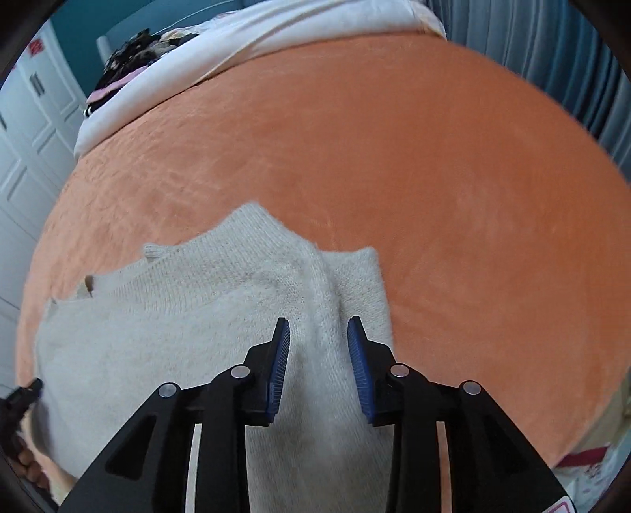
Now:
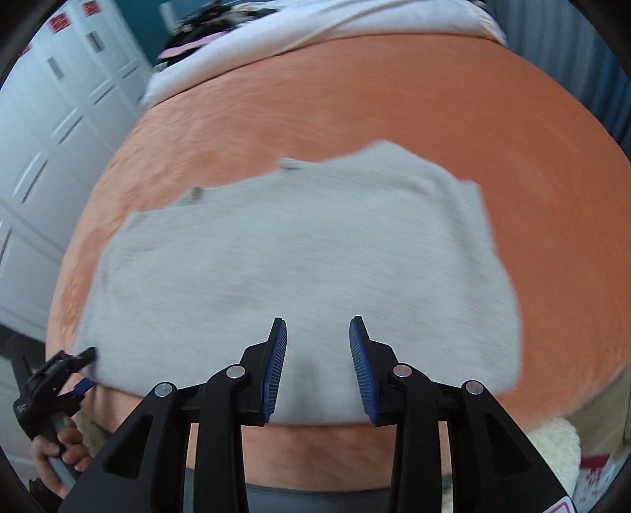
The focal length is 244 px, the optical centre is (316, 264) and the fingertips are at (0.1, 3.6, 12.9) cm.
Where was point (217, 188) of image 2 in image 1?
[104, 276]
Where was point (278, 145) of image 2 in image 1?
[155, 217]
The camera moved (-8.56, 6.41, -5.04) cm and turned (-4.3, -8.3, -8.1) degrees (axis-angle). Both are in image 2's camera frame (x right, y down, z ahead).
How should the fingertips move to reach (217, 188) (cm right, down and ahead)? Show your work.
Same point in image 1: (104, 276)
Lens distortion: too large to triangulate
Depth by eye ≈ 27.9 cm
Right of the camera ≈ -12.5 cm
Down from the camera ≈ -9.6 cm
From the fingertips = (right, down, depth) − fingertips = (-12.5, -9.6, 27.9) − (0.1, 3.6, 12.9) = (-12.6, -13.2, 15.0) cm
Between the fingers? no
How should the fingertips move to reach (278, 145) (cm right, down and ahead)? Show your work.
Same point in image 1: (155, 217)
Lens distortion: too large to triangulate
Depth by eye ≈ 30.2 cm
Right of the camera ≈ -5.2 cm
Down from the camera ≈ -16.1 cm
From the fingertips = (right, down, depth) − fingertips = (-5.2, -16.1, 30.2) − (0.1, 3.6, 12.9) = (-5.3, -19.7, 17.3) cm
Between the fingers? no
